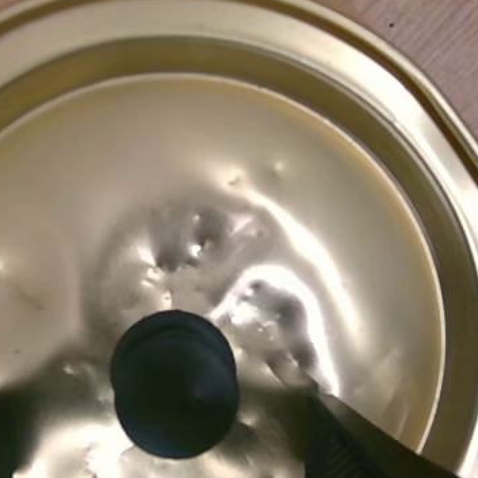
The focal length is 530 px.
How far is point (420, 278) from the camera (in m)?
0.127
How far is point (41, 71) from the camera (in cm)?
11.3
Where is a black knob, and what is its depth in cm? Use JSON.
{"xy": [175, 385], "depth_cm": 9.6}
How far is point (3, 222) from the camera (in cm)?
11.9
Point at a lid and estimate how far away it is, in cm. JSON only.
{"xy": [339, 234], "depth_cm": 12.3}
